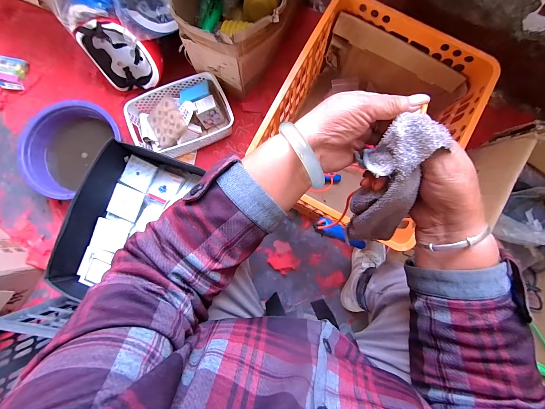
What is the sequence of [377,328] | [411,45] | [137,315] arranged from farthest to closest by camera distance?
[411,45] → [377,328] → [137,315]

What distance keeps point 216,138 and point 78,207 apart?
41.4 centimetres

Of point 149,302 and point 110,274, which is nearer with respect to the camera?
point 149,302

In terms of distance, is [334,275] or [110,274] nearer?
[110,274]

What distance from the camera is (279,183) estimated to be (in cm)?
23.6

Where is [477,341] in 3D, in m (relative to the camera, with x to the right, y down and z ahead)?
(0.197, 0.132, 0.237)

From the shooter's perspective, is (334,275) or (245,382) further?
(334,275)

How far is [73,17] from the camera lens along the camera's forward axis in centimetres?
66.2

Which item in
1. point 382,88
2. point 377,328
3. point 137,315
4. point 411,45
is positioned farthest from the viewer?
point 382,88

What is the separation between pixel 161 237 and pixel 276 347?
162 millimetres

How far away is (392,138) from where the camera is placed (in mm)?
224

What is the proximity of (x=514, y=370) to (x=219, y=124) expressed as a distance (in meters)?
0.793

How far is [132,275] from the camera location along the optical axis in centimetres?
23.2

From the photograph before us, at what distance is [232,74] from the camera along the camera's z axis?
69.9cm

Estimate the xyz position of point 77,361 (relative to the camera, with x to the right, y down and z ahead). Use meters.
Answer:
(-0.129, 0.104, 0.163)

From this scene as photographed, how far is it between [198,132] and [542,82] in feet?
3.535

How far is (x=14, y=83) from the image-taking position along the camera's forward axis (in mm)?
838

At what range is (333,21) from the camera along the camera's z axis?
1.938ft

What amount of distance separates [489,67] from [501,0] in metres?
0.232

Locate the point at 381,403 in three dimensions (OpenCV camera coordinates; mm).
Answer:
(96, 175, 217)

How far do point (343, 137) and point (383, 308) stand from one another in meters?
0.342

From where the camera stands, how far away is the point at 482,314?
0.234m

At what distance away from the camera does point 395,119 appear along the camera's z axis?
0.739 ft
